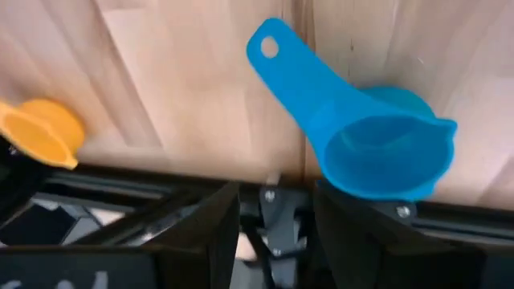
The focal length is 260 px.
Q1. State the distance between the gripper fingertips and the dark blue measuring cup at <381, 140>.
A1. 11.1 cm.

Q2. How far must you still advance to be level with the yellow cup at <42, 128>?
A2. 13.3 cm.

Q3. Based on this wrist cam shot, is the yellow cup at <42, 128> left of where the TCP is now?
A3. Yep.

